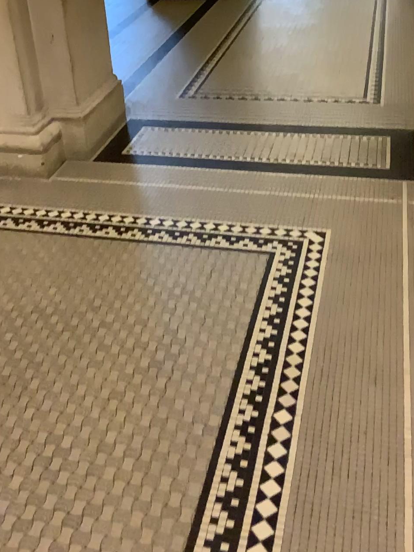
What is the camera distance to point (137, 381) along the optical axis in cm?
220

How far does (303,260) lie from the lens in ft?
8.88

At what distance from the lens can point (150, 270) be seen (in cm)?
271

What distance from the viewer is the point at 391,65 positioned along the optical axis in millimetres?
4546

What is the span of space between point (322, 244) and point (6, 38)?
69.5 inches

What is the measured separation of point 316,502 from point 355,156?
6.80ft

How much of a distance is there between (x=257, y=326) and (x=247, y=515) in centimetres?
75

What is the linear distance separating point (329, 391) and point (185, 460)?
1.60 ft

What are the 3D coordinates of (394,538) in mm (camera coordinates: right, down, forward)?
(444, 618, 1725)

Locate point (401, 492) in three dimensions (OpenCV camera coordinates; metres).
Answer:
(0.49, 0.54, 1.83)

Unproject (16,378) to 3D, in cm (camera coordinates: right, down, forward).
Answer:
(-61, 32, 223)

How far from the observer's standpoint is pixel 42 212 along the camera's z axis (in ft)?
10.2

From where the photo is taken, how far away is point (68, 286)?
2.65 metres

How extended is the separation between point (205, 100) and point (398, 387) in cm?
258

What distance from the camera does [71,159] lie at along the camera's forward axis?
140 inches

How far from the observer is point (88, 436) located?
202cm

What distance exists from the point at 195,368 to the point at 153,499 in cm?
50

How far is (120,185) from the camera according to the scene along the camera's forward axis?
10.9ft

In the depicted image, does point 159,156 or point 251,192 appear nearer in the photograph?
point 251,192
